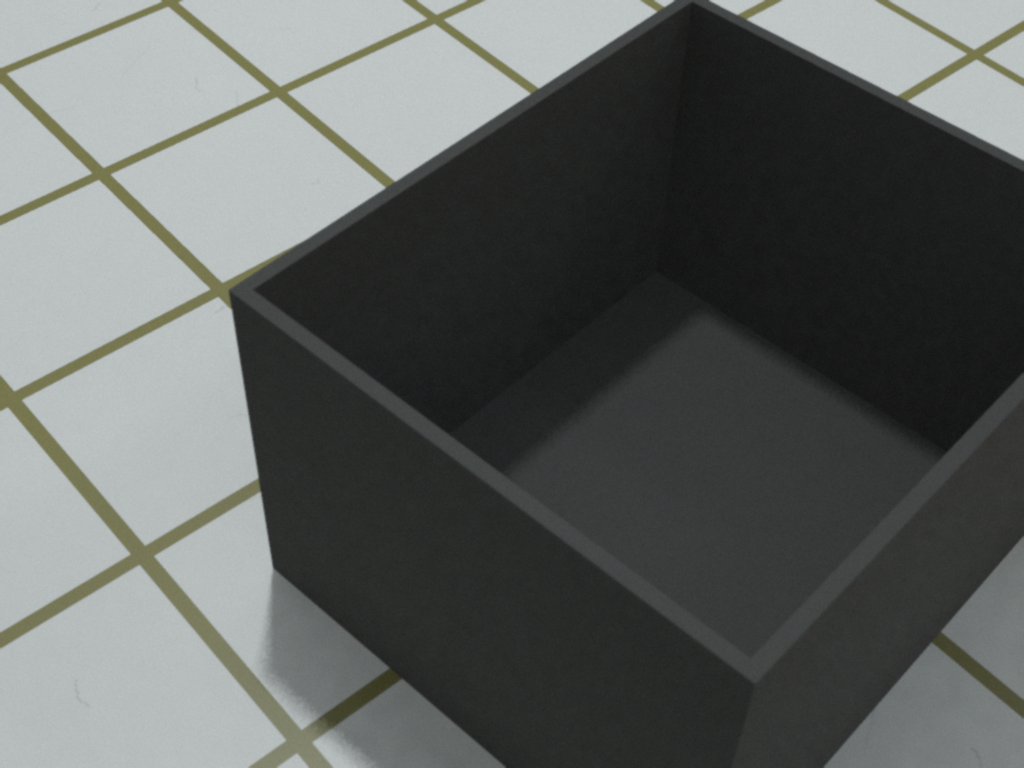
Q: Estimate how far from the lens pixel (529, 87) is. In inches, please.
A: 16.2 inches
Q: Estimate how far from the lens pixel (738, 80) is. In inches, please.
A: 12.1 inches
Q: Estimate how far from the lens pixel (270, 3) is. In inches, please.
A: 17.2 inches
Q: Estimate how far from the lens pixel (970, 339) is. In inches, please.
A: 11.9 inches
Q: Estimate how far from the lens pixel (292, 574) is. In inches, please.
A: 11.7 inches
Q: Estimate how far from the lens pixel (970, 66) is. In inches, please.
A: 16.7 inches
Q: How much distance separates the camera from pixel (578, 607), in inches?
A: 8.7 inches
